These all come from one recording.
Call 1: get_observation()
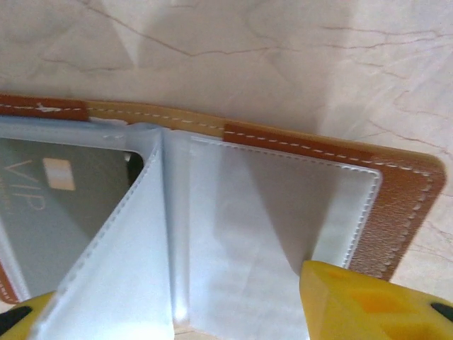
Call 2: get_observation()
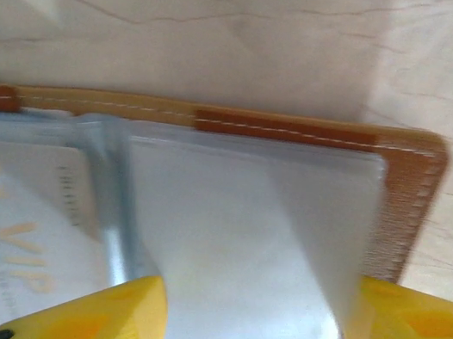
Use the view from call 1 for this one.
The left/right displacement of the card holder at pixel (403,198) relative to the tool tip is 2 inches to the right.
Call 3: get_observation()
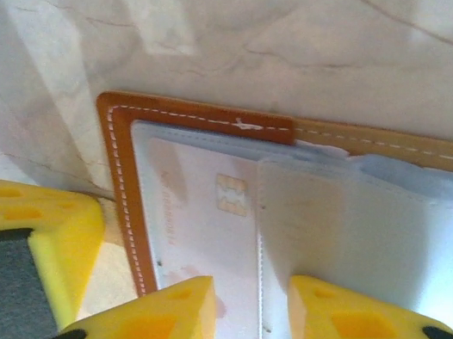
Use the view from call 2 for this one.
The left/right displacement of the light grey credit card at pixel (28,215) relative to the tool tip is 2 inches to the left.
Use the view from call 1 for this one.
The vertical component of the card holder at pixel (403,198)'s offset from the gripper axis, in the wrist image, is 1 inch up.
